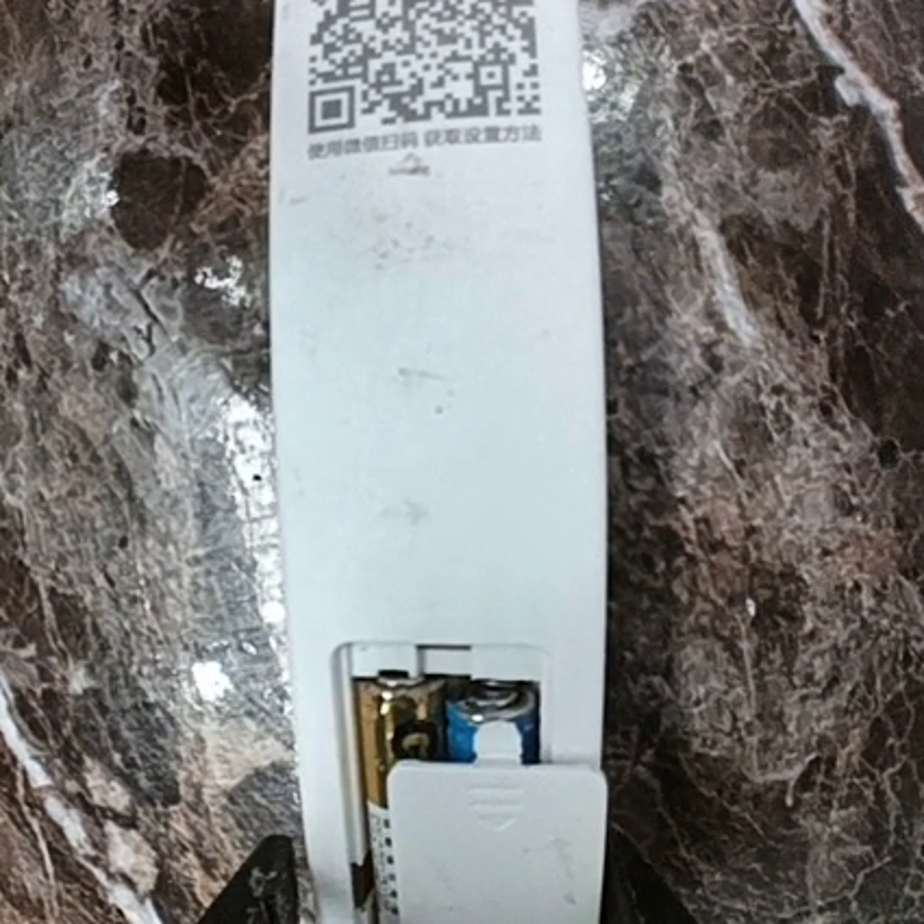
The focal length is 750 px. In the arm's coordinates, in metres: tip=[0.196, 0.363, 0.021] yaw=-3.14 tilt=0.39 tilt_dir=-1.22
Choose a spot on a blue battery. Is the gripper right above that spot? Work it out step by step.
Blue battery: pixel (488, 701)
Spot straight below the gripper: (443, 868)
Error right in the picture ≈ 0.007 m
Error up in the picture ≈ 0.030 m
Picture right, in the arm's axes = (cos(yaw), sin(yaw)) = (cos(-3.14), sin(-3.14)) = (-1.000, -0.002)
Picture up, in the arm's axes = (-sin(yaw), cos(yaw)) = (0.002, -1.000)
Move = error right × picture right + error up × picture up = 0.007 × (-1.000, -0.002) + 0.030 × (0.002, -1.000) = (-0.007, -0.030) m
Goal = tip + move = (0.196, 0.363) + (-0.007, -0.030) = (0.189, 0.333) m
Length of the move = √((-0.007)² + (-0.030)²) = 0.031 m
Lined up (within 0.02 m)? 0.031 ≥ 0.02, so no
